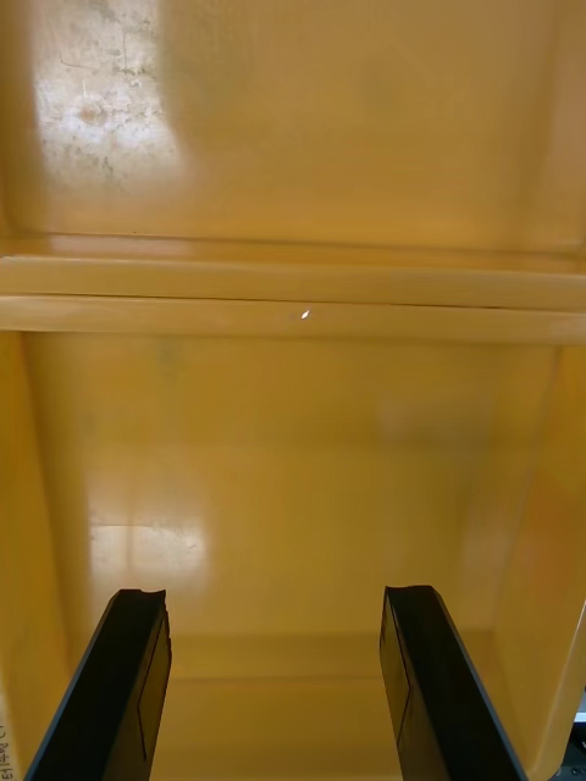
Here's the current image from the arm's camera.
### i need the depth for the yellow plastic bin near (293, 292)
~19.4 cm

